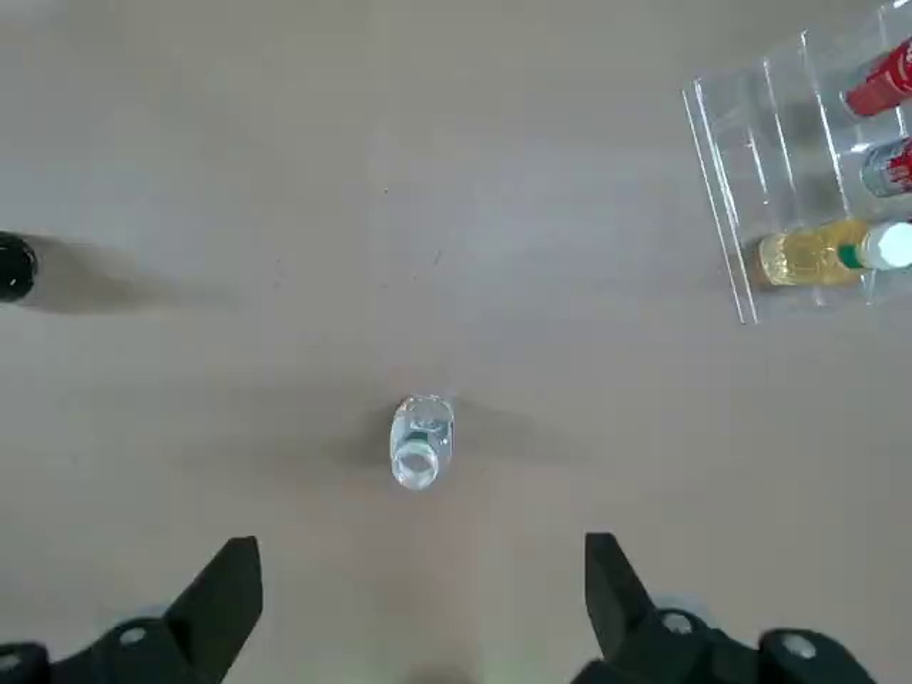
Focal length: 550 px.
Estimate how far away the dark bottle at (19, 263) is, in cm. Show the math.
Real span ≈ 7.3 cm
Opposite edges: (19, 237), (19, 298)
Span in pixels = 298 - 237 = 61 px
Distance from the camera = focal length * real span / span in pixels = 550 * 7.3 / 61 = 65.8 cm
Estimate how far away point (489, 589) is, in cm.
70.7
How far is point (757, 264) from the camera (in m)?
0.66
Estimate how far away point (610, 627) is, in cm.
11.5
